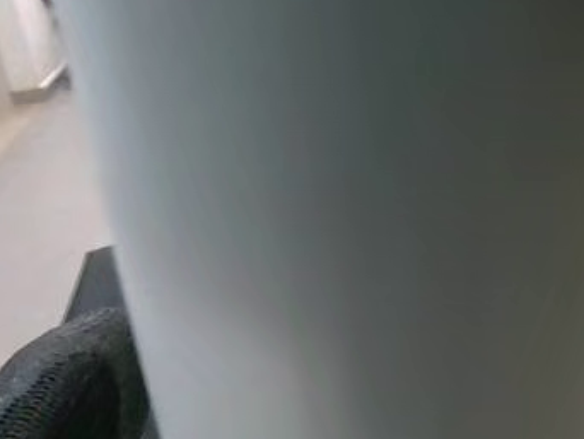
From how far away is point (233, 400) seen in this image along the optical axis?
57 millimetres

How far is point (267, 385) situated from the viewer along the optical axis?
0.056m

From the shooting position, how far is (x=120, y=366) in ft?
0.254

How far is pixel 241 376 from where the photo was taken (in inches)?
2.23

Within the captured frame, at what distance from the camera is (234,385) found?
0.187 feet

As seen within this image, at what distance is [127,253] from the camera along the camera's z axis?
0.059 meters
